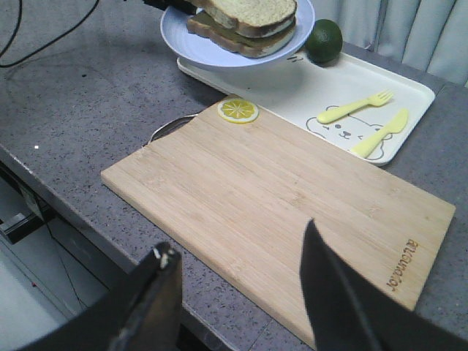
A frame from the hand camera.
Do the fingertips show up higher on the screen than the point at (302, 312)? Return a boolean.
true
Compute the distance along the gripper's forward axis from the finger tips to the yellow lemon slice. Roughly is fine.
about 16 inches
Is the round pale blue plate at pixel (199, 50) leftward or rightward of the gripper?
left
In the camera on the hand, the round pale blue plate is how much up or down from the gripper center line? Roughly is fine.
up 2 inches
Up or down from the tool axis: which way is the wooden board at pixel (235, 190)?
down
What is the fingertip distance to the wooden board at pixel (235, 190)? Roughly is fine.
about 11 inches
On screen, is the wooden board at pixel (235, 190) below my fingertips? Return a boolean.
false
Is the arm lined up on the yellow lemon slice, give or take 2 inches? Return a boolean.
true
